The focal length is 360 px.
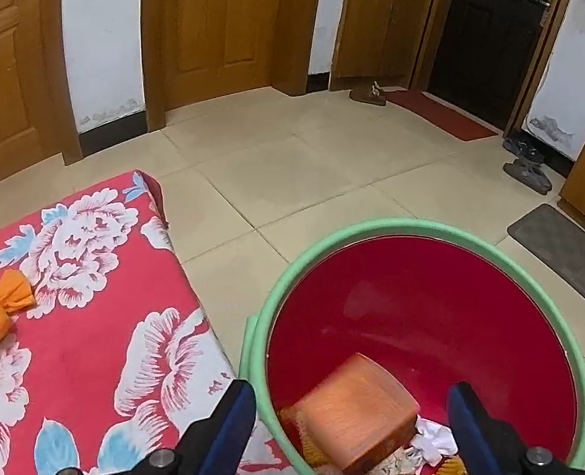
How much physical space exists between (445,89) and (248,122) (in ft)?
5.167

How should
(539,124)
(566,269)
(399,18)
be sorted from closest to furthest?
1. (566,269)
2. (539,124)
3. (399,18)

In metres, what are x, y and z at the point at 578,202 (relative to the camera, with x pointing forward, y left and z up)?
(1.254, -1.285, 0.219)

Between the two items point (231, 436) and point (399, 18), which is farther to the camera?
point (399, 18)

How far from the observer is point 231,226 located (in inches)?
44.74

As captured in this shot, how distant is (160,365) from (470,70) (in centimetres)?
266.9

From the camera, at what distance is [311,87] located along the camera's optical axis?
2153mm

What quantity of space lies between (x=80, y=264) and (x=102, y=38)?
5.028 feet

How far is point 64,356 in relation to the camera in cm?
17.5

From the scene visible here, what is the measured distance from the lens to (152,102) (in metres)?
1.604

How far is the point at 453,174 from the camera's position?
1.496 meters

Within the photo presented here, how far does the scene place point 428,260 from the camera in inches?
11.40

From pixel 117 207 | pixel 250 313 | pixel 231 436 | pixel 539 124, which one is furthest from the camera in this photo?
pixel 539 124

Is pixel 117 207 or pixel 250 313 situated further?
pixel 250 313

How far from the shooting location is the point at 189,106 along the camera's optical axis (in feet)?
6.330

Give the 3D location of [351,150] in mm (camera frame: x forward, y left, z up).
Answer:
(1566, -254, 397)

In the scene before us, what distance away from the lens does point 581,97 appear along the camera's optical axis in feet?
4.721

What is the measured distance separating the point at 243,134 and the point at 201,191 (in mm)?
483

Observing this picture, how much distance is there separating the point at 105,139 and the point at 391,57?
1.908 metres

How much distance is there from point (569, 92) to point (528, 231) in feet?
3.626

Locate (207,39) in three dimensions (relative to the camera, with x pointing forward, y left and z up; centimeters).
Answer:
(176.4, 51.4, 112.0)

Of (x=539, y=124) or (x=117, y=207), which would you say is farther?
(x=539, y=124)

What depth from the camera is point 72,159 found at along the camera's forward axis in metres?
1.477
